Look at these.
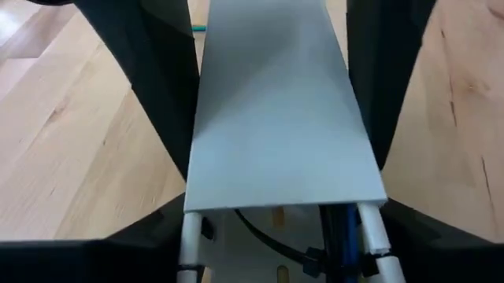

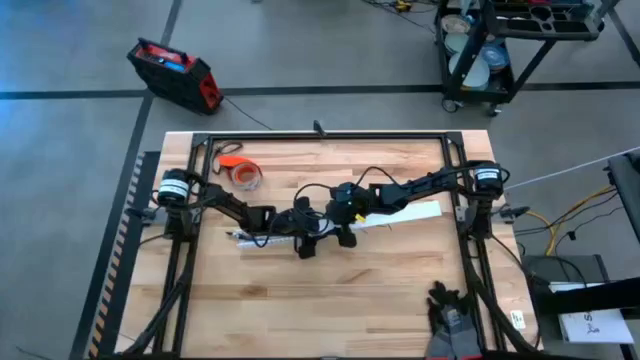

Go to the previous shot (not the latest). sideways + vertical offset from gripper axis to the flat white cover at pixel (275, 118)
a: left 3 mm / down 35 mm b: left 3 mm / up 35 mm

b

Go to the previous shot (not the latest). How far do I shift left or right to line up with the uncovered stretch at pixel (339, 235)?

right 17 mm

